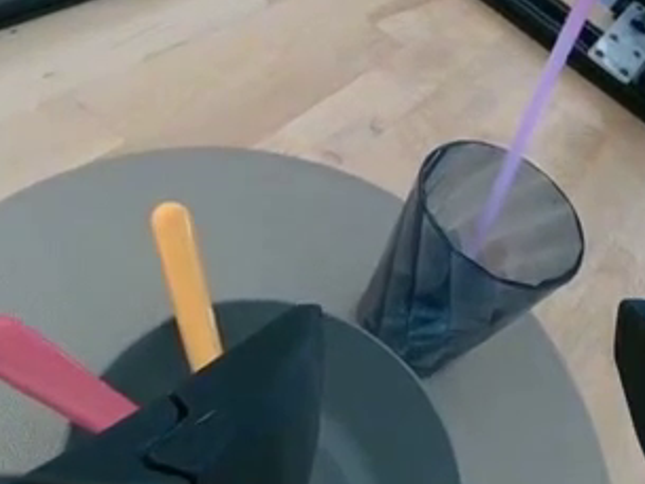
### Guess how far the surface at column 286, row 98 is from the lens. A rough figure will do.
Depth: 50 centimetres.

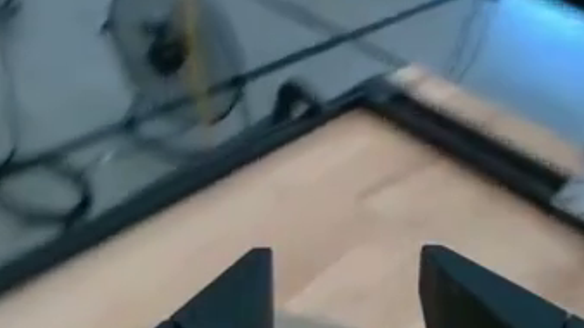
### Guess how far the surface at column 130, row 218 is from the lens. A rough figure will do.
Depth: 53 centimetres.

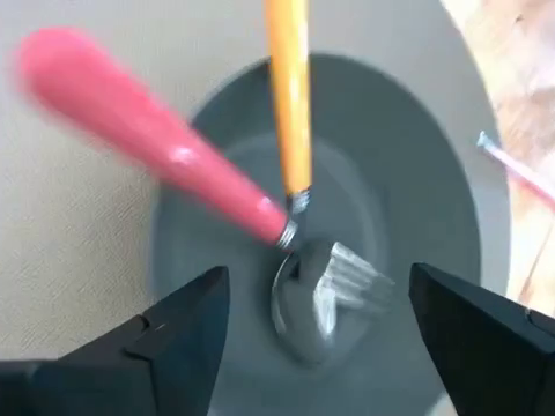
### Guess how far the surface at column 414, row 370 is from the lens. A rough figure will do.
Depth: 18 centimetres.

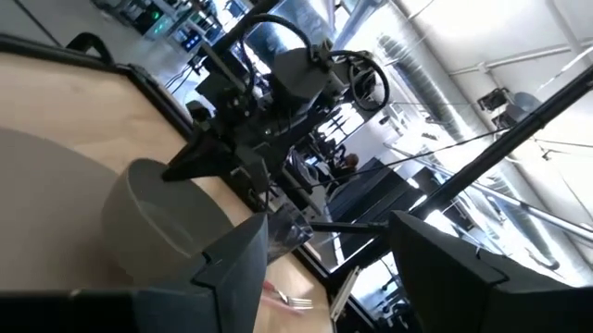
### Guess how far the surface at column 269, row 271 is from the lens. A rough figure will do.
Depth: 60 centimetres.

